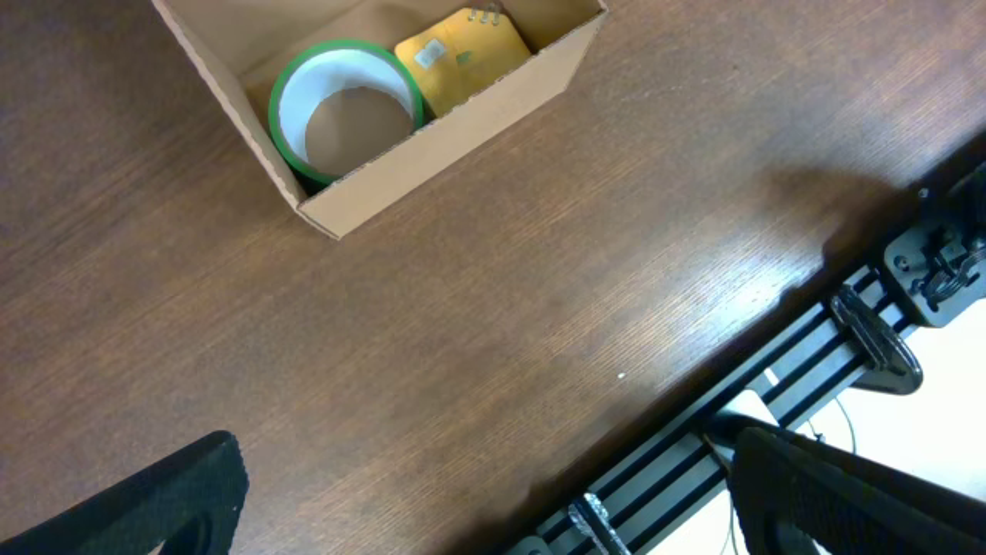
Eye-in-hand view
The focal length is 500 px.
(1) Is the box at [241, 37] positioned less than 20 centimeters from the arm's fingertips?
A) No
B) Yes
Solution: A
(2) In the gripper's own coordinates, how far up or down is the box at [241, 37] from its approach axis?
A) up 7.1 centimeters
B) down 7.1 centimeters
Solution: A
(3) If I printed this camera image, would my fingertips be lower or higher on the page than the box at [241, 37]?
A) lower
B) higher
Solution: A
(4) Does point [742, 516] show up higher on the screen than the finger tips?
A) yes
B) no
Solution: B
